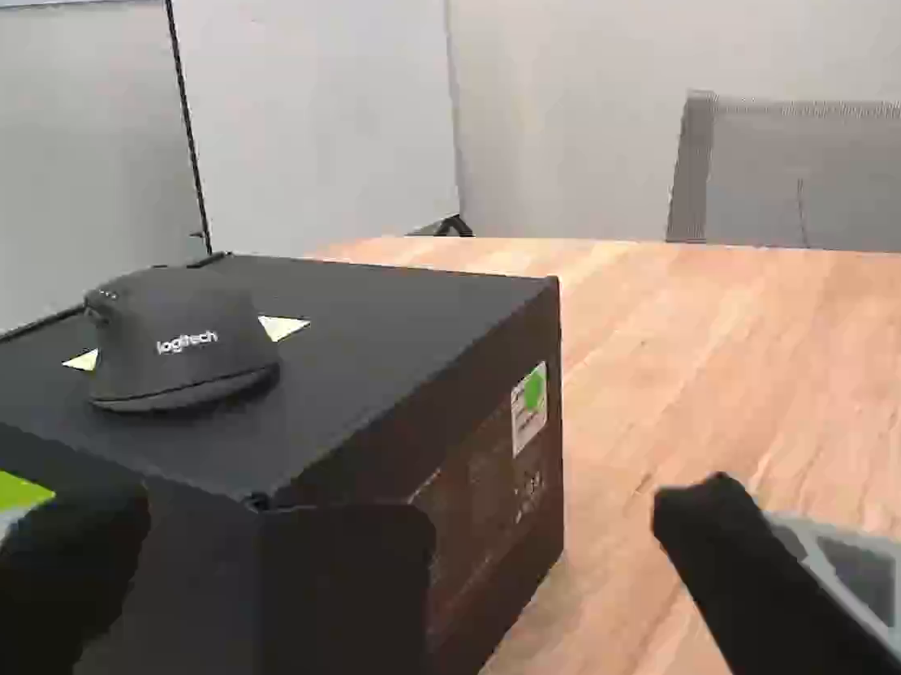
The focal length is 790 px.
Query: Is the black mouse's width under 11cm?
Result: Yes
